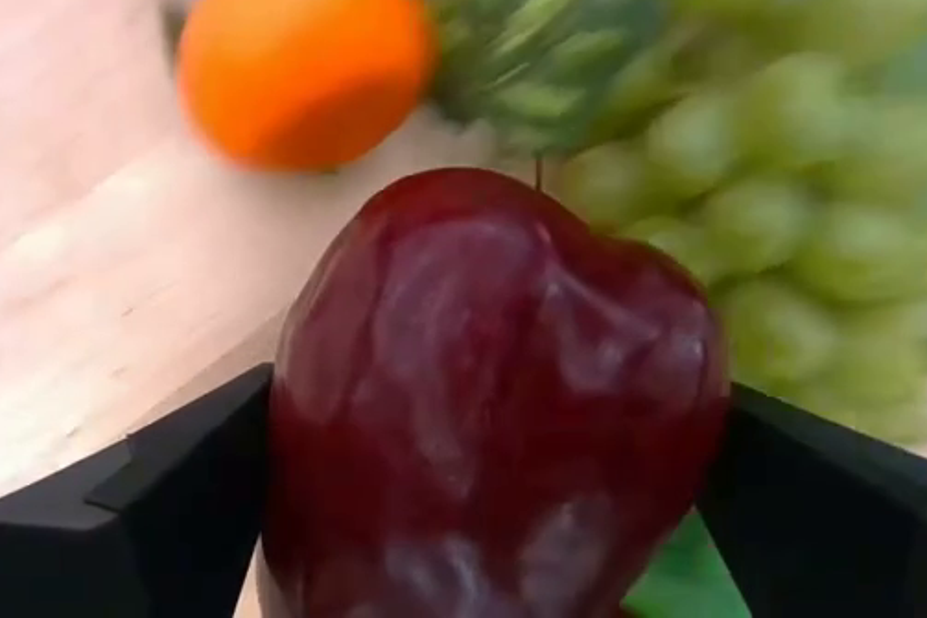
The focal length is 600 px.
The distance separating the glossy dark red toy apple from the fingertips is 0.039 metres.
